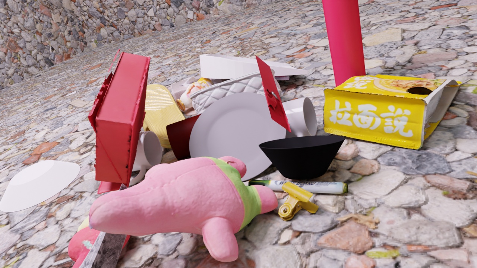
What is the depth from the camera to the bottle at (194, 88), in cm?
91.9
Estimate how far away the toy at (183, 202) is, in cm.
43.2
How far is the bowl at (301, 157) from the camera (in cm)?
50.3
